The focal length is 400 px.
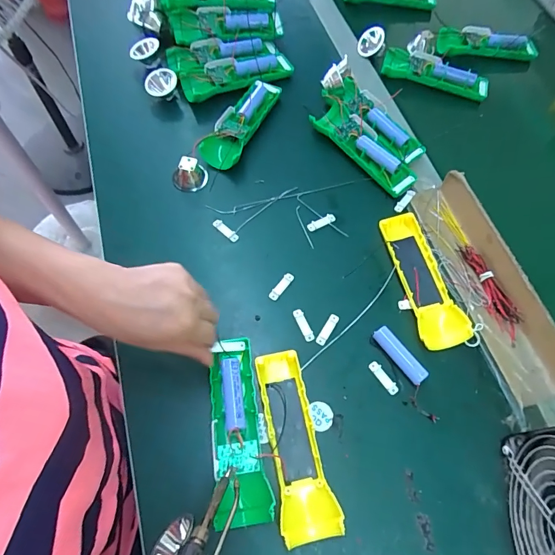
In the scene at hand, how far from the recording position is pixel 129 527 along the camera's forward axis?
1.413 ft

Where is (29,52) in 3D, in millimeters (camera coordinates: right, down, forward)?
(-792, -719, 1293)

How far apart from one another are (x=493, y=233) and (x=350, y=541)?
0.352 meters

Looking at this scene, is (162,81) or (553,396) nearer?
(553,396)

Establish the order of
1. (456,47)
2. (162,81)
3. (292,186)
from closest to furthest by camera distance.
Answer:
(292,186), (162,81), (456,47)

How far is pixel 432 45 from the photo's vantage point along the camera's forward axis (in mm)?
672

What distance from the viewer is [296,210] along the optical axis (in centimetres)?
51.0

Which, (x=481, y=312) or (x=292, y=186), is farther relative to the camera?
(x=292, y=186)

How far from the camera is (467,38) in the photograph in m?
0.668

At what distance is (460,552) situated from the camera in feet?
1.135

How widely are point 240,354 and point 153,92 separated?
416mm

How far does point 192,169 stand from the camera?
507 mm

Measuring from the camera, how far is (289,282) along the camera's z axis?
1.504 ft

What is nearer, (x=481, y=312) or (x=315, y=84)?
(x=481, y=312)

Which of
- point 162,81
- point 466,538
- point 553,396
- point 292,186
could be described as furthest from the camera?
point 162,81

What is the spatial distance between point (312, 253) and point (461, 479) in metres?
0.276

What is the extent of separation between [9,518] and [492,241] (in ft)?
1.599

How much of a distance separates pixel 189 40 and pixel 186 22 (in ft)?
0.092

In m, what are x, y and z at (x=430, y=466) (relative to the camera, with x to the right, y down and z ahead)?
(0.146, 0.179, 0.376)

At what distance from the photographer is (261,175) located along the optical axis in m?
0.534

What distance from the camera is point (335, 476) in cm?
37.0

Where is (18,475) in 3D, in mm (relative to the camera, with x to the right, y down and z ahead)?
(-148, 113, 231)

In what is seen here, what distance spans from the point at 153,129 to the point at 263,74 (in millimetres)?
183
